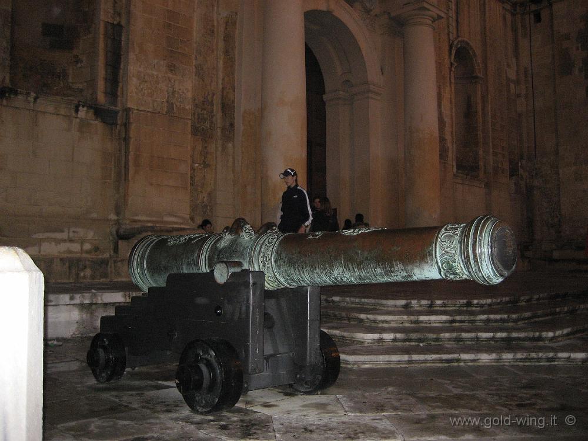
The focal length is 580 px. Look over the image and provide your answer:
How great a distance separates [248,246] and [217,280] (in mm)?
307

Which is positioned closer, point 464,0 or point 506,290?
point 506,290

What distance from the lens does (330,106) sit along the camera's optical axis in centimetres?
1447

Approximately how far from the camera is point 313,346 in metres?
3.67

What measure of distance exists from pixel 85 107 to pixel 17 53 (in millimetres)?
1845

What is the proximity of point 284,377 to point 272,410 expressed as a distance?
254 millimetres

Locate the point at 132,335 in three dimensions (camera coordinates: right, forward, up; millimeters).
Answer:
(-1163, 4168, -825)

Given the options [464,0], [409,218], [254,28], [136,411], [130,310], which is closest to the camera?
[136,411]

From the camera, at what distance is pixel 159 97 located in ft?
29.6

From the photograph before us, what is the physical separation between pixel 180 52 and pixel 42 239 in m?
3.67

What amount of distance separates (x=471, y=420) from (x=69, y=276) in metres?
6.20

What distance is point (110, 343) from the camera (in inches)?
164

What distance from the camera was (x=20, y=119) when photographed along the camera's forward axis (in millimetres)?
7688

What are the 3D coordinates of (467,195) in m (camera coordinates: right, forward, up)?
(4.98, 16.64, 0.72)

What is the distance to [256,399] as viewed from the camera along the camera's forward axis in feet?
12.2

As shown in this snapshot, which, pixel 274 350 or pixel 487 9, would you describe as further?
pixel 487 9

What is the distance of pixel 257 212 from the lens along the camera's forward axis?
36.0 feet

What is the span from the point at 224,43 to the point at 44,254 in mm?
5194

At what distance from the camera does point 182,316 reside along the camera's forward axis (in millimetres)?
3770

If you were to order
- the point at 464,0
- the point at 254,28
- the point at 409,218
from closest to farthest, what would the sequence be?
1. the point at 254,28
2. the point at 409,218
3. the point at 464,0

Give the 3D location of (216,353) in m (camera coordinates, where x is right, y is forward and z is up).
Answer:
(-0.44, 3.28, -0.75)

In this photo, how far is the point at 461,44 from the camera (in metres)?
16.6

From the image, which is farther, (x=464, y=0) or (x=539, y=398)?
(x=464, y=0)
